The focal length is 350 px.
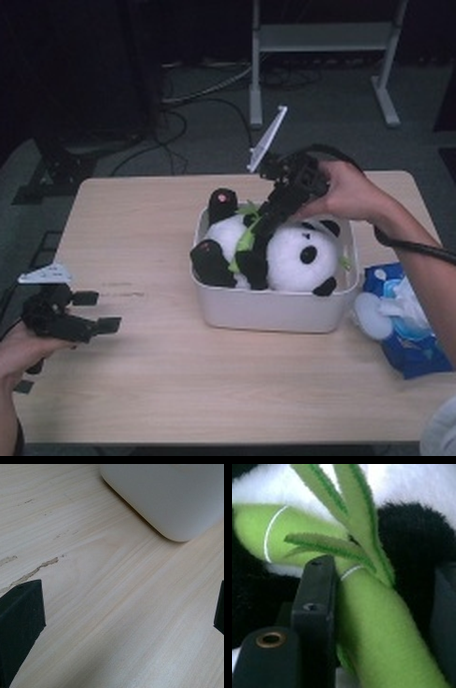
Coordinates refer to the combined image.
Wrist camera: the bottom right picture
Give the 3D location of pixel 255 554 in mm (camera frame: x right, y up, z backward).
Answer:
(-30, 7, -118)

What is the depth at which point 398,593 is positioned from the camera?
3.88 inches

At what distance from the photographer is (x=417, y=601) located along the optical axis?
0.338 ft

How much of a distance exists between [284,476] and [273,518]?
0.018 m

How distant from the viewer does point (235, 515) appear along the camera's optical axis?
0.122 meters

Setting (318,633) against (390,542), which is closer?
(318,633)

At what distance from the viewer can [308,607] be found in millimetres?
77

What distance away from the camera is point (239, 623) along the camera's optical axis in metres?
0.124

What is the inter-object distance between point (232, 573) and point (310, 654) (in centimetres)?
5.3

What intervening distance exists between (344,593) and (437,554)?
30 millimetres

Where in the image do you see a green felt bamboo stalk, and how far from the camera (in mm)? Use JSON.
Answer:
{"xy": [383, 636], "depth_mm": 83}

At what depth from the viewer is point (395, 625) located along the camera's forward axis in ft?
0.280

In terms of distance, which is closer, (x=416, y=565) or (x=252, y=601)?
(x=416, y=565)

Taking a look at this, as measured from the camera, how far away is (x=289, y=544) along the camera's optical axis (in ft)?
0.344

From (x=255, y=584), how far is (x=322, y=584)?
4.5cm

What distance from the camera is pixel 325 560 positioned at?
0.329 feet

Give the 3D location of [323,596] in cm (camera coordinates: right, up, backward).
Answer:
(-0.5, -0.5, -8.1)

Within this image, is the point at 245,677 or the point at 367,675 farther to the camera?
the point at 367,675
